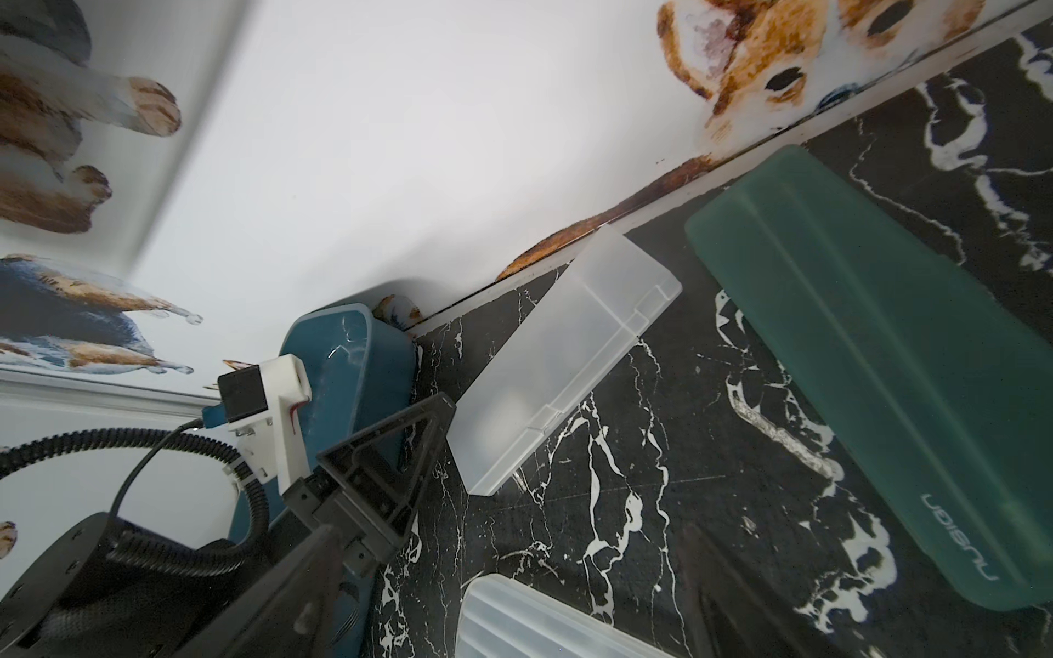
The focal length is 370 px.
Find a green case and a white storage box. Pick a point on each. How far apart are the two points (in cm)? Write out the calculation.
Green case: pixel (919, 368), depth ≈ 15.4 cm
White storage box: pixel (594, 313), depth ≈ 25.6 cm
Gap across the image ≈ 11.6 cm
Depth gap = 25.6 - 15.4 = 10.2 cm
Distance = √(gap across the image² + depth gap²) = √(11.6² + 10.2²) = 15.4 cm
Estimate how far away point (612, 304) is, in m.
0.251
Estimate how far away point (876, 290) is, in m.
0.167
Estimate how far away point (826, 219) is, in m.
0.186
